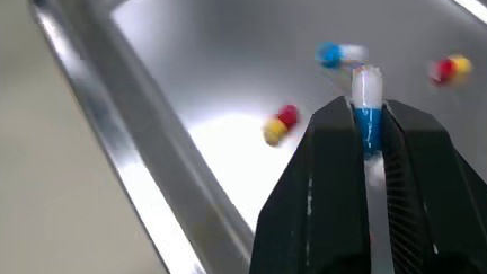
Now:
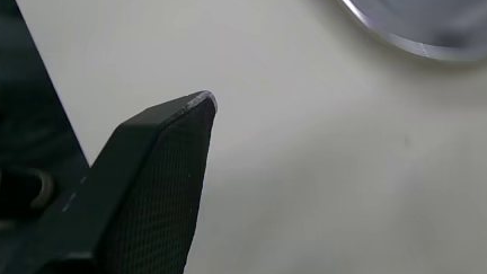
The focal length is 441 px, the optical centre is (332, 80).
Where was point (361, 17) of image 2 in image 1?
out of view
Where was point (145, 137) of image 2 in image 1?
on the gripper
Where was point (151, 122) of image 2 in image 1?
on the gripper
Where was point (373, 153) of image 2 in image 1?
out of view
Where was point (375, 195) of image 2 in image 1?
out of view
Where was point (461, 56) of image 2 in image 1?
out of view
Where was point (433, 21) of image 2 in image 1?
out of view
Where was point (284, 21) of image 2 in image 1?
out of view
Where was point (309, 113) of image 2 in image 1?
out of view
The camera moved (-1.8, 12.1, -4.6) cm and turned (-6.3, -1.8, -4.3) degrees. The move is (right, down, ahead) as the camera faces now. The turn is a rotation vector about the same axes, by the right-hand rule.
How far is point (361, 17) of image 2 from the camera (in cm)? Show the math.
Match in image 1: out of view, so can't triangulate
Estimated depth ≈ 16.5 cm
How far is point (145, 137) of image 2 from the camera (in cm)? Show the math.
Match in image 1: it moves with the camera, so can't triangulate
Estimated depth ≈ 7.1 cm
